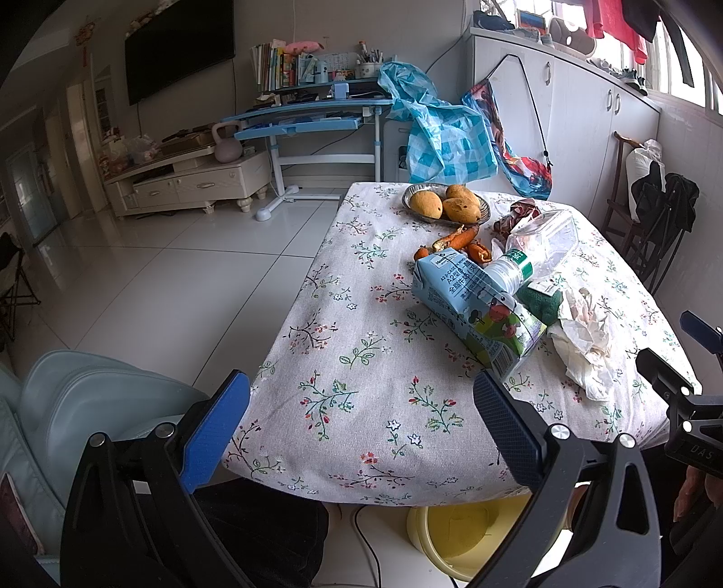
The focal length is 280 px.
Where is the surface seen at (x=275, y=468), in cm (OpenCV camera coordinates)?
(-6.4, 13.1, 17.3)

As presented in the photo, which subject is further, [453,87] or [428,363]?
[453,87]

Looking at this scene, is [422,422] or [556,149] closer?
[422,422]

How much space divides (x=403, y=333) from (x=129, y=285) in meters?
1.482

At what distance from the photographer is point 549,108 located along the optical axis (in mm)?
876

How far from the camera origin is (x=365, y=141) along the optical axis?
1.373 m

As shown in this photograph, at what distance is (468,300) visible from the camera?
218 millimetres

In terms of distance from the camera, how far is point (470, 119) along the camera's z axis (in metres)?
1.012

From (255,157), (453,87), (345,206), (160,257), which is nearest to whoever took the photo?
(345,206)

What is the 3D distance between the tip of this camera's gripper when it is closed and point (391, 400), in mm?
84

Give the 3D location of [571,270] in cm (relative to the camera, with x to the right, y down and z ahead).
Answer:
(30.9, -3.5, 32.1)

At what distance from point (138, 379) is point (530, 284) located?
1.981 ft

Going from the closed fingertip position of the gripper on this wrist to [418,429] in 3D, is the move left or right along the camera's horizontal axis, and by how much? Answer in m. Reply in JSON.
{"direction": "right", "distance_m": 0.041}

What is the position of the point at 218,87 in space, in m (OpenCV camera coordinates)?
(-0.958, -1.400, 1.308)

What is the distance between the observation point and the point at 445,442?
0.169 m

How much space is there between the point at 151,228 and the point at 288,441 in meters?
2.052

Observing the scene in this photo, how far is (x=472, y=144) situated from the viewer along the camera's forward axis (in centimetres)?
104.0

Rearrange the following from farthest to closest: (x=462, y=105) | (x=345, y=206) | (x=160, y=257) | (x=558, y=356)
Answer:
(x=160, y=257) > (x=462, y=105) > (x=345, y=206) > (x=558, y=356)

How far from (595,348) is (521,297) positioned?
0.104 metres

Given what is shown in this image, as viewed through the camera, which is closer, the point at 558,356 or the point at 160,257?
the point at 558,356

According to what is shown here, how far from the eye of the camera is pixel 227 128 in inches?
48.46

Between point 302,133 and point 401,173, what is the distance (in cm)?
64.7

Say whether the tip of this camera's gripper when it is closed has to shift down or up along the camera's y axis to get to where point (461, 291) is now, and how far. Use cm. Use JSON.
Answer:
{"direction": "up", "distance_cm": 3.7}

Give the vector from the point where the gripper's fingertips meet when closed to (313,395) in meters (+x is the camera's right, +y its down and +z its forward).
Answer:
(-0.035, 0.043, 0.070)

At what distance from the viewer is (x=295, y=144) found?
1.456 metres

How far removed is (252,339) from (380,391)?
0.737 meters

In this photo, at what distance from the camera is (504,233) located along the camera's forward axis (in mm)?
361
